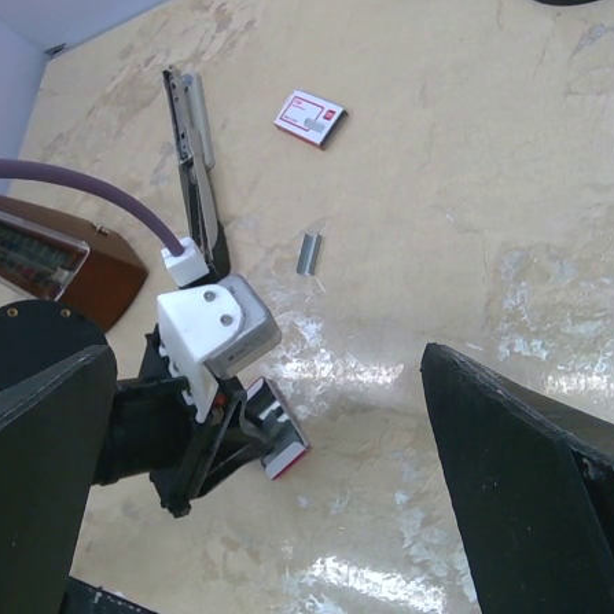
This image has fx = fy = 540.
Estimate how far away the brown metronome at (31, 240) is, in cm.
54.0
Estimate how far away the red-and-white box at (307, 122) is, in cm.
51.5
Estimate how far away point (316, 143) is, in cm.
48.1
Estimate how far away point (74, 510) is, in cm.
12.2
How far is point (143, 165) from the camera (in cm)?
64.0
